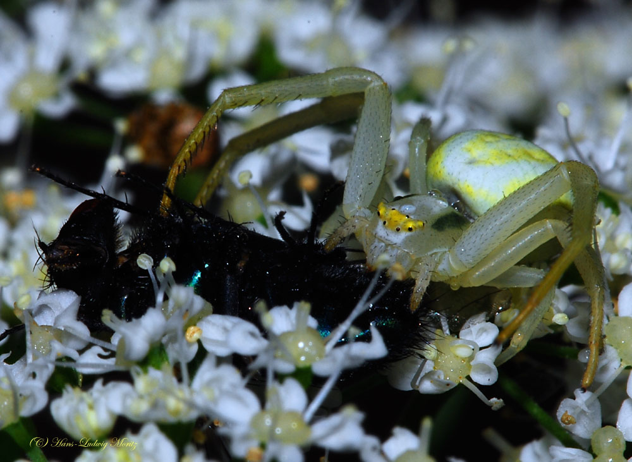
1. Estimate the distance between the camera and the small white flower @ <90, 409>.
3.0 cm
2. From end to end, how long is the black hairy insect body @ <222, 273>?
1.1 cm
3. The black hairy insect body @ <222, 273> from the white and yellow spider @ <428, 216>, distance?
0.7 cm
